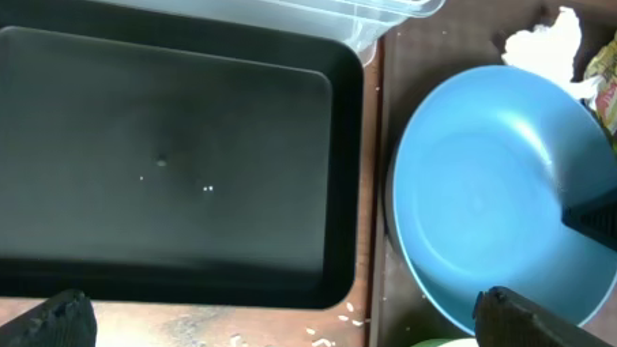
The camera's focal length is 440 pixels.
Which is further into the scene, the surface at (240,172) or the surface at (601,95)?
Answer:
surface at (601,95)
How far does the surface at (46,297) lie from the point of view of this shot (inches)? Leave out the unit.
Answer:
10.2
Please compute the straight-line distance between the surface at (240,172) and the surface at (576,221). Measure in inches. Leave out the unit.
Answer:
10.6
Which would the camera see as farther away: the surface at (115,42) or the surface at (576,221)?
Answer:
surface at (576,221)
How far away from the viewer does the surface at (263,253) sit (inches)? Leave out the unit.
Answer:
12.6
Please report the distance between the lens and the surface at (127,46). Measure in inches. Leave out the unit.
Answer:
12.2
Measure the surface at (115,42) to the surface at (601,95), straight line. Measure in inches. Leave out the unit.
Answer:
16.4
